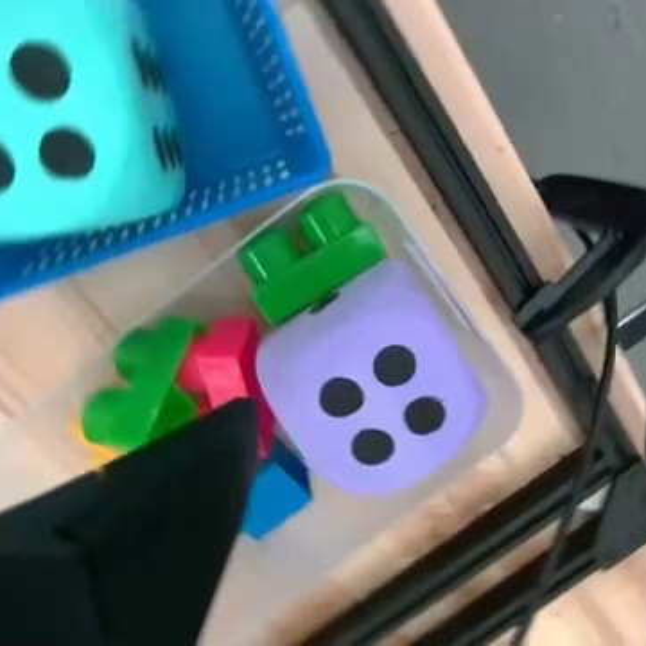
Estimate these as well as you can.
Q: Which way would you flick the teal dice at (x=11, y=87), right or left from the camera's view, to widen its gap to the purple dice at (x=370, y=383)?
A: left
Q: To push the purple dice at (x=370, y=383) away from the teal dice at (x=11, y=87), should I put my hand on the right or left side of the purple dice at (x=370, y=383), as seen from the camera?
A: left
Q: Going from the bottom of the image toward the top, which do you get to later: the teal dice at (x=11, y=87) or the purple dice at (x=370, y=383)?
A: the teal dice
